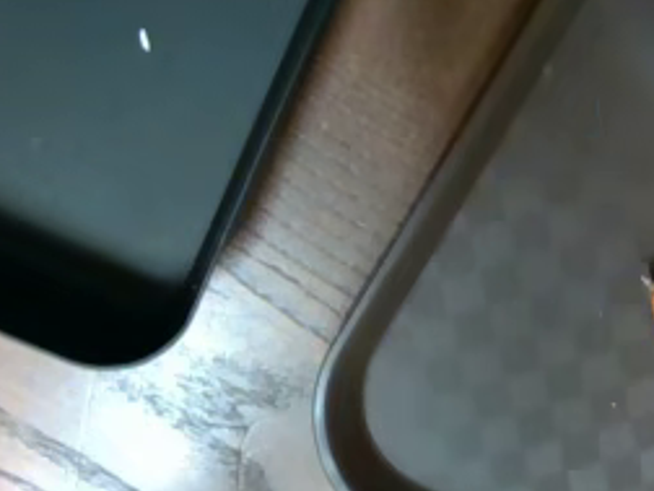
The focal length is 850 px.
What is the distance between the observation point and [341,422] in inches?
10.75

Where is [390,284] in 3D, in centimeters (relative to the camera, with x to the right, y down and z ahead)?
(2.1, 1.2, 26.4)

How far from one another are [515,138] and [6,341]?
172 millimetres

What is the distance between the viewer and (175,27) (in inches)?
10.23

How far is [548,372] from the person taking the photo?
267mm

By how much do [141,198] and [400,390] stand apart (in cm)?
10.1

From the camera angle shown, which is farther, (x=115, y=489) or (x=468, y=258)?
(x=115, y=489)

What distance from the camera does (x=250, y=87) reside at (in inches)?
10.28

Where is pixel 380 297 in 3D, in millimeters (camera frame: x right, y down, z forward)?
(17, 16, 266)

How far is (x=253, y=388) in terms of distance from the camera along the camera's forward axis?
0.912 feet

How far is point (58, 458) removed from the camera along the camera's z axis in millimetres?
287

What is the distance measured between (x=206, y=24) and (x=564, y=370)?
15.4 centimetres

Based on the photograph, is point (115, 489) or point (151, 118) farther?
point (115, 489)

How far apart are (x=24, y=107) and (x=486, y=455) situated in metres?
0.180

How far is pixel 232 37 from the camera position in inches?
10.19

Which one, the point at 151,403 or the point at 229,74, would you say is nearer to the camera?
the point at 229,74

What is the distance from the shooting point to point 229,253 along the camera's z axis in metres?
0.271

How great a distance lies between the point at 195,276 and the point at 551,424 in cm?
12.4

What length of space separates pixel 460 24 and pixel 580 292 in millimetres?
91

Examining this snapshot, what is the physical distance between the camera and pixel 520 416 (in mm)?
270

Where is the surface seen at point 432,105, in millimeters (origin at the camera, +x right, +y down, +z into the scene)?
(33, -43, 259)
